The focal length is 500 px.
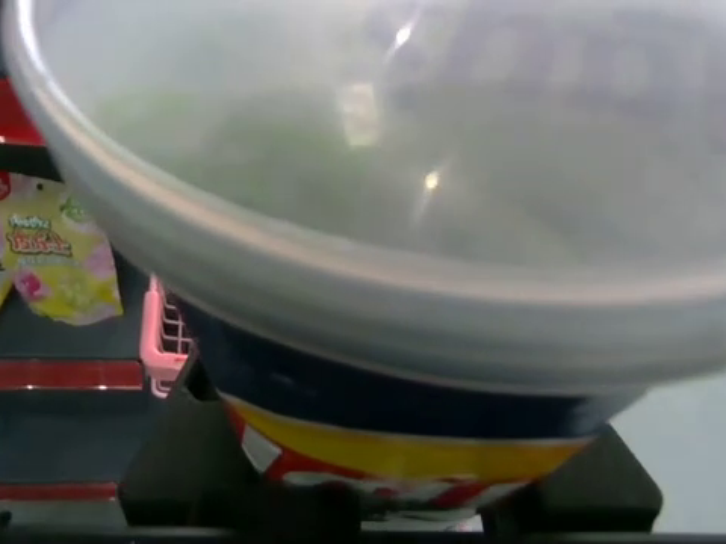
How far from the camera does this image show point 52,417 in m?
0.93

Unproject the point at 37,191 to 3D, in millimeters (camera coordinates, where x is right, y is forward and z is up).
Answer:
(-372, 532, 92)

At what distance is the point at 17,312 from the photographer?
62.8 cm

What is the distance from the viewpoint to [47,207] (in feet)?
1.75

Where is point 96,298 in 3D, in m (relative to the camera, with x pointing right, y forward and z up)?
(-0.348, 0.615, -0.035)

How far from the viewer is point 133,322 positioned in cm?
65.6

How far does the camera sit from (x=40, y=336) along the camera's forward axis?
0.62 meters

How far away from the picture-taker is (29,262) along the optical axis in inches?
22.44

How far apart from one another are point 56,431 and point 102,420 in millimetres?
84

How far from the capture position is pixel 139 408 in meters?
0.97

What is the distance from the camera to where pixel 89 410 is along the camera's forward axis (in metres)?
0.95

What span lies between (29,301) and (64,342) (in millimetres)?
69

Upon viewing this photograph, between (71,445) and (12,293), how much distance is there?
0.42m

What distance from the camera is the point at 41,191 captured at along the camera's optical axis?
53.2cm

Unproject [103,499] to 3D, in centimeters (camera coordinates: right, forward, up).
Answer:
(-50.4, 91.7, -44.3)
